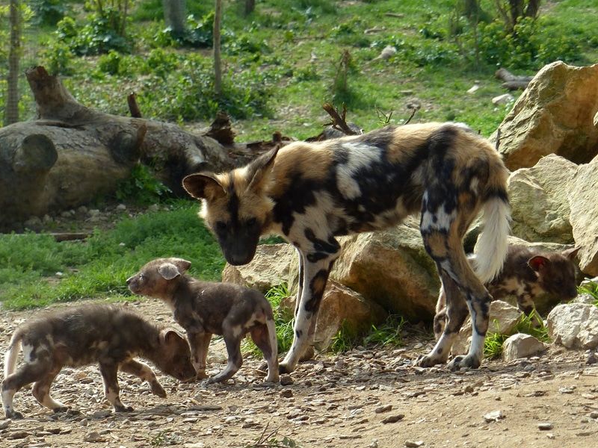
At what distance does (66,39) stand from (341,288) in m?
27.8

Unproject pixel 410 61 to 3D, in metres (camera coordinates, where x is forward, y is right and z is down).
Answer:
(37.94, 1.98, -2.90)

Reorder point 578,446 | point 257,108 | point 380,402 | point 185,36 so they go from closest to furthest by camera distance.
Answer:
1. point 578,446
2. point 380,402
3. point 257,108
4. point 185,36

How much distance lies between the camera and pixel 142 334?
541 inches

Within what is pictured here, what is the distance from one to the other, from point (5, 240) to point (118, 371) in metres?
9.72

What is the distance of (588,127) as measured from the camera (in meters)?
20.5

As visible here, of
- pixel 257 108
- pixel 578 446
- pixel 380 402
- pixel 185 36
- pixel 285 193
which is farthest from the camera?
pixel 185 36

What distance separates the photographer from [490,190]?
13820mm

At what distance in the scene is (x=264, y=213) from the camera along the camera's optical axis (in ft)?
46.5

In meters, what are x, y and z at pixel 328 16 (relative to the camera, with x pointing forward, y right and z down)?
(45.77, 0.64, -4.48)

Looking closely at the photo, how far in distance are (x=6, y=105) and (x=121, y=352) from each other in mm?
19875

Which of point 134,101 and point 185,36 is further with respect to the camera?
point 185,36

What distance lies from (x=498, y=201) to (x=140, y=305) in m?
6.29

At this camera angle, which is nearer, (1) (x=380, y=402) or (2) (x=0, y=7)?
(1) (x=380, y=402)

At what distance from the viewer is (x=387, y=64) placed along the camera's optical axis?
38162 millimetres

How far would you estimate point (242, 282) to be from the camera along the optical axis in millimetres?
17486

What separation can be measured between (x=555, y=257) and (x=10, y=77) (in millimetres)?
17115

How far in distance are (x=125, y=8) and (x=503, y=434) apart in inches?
1322

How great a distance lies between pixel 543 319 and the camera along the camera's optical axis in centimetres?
1558

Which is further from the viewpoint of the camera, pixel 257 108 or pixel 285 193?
pixel 257 108

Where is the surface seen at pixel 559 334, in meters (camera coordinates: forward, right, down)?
(13.33, 1.64, 0.69)

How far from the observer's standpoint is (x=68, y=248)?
23474 mm

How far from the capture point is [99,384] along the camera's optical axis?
47.7ft
